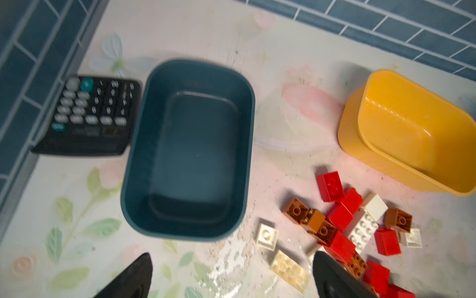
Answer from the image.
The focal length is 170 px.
Q: Euclidean distance, fingertips → the black calculator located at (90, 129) in cm? Leave out the unit.
A: 29.0
Q: The gripper needs to line up with the square white brick located at (266, 235); what side-to-side move does that take in cm? Leave out the unit. Count right as positive.
A: 5.9
Q: Distance the end effector must still advance to come level with the square white brick located at (266, 235) in cm? Leave out the unit.
A: 13.9
